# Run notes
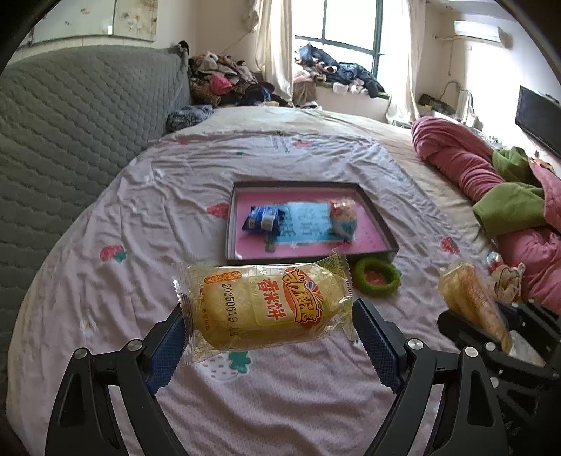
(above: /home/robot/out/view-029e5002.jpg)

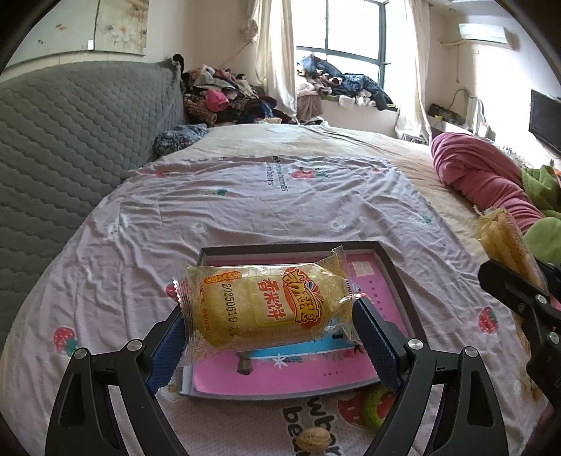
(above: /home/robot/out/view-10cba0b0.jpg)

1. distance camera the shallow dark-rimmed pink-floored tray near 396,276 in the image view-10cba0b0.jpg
The camera is 0.299 metres from the shallow dark-rimmed pink-floored tray near 396,276 in the image view-10cba0b0.jpg.
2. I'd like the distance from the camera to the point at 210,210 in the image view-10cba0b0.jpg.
It's roughly 0.460 metres from the lens.
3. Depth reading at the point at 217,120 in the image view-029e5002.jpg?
1.081 metres.
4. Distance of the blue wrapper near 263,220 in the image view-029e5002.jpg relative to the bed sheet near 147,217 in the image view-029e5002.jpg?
Roughly 0.263 metres.
